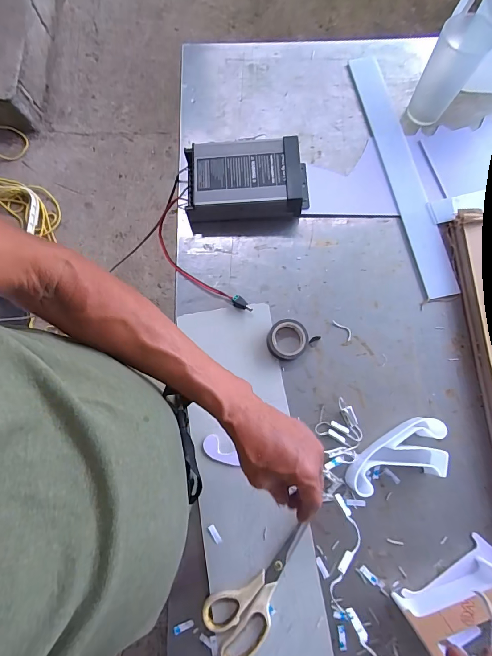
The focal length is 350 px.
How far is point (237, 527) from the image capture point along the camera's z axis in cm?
45.8

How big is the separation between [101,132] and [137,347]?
1.501 metres

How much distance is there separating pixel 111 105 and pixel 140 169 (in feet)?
1.025

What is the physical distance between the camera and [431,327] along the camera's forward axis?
0.520m

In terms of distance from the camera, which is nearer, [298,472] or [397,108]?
[298,472]

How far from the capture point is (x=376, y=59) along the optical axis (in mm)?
633

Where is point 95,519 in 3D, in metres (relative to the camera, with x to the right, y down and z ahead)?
(-0.103, 0.131, 0.241)

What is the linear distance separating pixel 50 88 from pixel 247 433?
74.27 inches

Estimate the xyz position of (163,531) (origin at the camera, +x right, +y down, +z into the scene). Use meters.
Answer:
(-0.065, 0.159, 0.276)

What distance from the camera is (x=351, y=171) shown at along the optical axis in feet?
1.915

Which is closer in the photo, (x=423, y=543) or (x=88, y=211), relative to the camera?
(x=423, y=543)

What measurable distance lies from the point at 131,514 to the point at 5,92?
1689 millimetres

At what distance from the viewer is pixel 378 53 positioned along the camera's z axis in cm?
63.6

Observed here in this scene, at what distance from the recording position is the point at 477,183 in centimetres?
56.2

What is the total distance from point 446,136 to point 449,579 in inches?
25.96

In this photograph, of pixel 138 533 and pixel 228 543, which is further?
pixel 228 543

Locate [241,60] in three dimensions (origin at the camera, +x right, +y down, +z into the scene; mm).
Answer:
(-8, -479, 632)

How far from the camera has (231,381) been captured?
358mm

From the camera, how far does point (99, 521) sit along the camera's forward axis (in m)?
0.242

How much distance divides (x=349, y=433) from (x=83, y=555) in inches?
13.89

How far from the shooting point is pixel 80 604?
227mm

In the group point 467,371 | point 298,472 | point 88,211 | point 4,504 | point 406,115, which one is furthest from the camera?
point 88,211

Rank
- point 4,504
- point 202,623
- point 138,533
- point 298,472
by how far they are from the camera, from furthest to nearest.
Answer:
1. point 202,623
2. point 298,472
3. point 138,533
4. point 4,504
